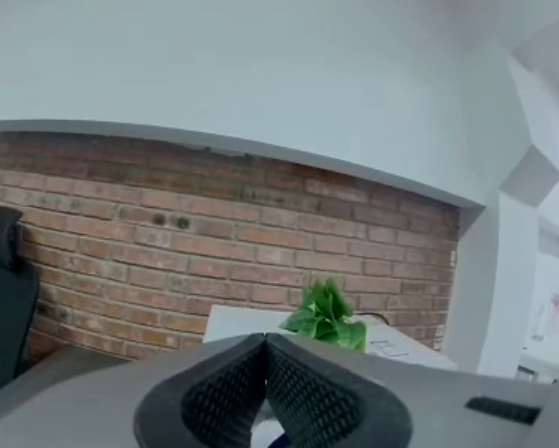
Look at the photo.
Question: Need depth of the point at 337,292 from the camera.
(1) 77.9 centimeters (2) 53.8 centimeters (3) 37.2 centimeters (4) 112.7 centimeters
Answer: (3)

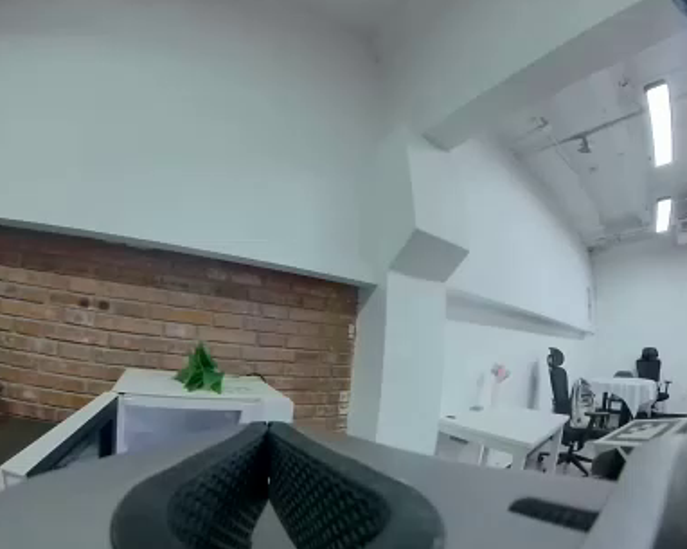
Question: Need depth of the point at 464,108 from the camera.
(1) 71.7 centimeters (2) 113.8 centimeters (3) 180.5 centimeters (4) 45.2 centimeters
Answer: (2)

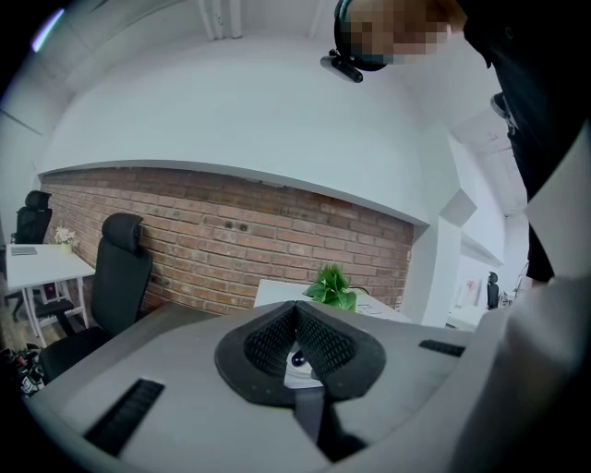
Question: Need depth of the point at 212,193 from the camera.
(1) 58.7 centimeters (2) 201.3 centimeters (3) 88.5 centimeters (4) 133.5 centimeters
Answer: (1)

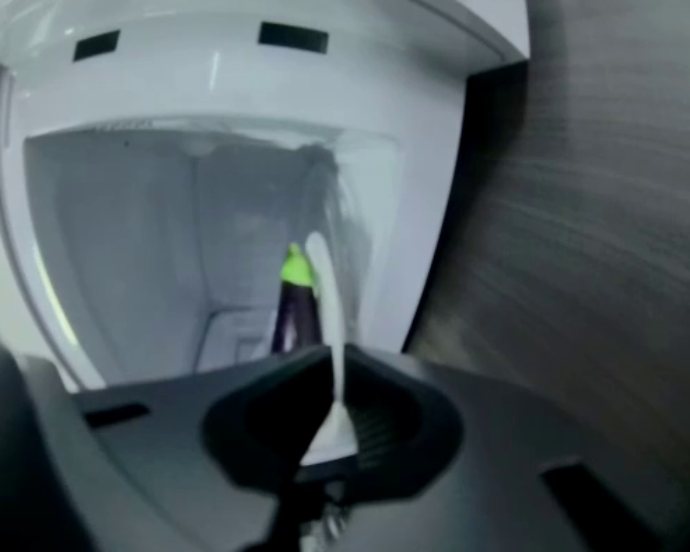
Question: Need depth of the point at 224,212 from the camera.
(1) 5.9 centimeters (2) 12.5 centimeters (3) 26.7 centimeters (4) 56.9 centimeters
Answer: (3)

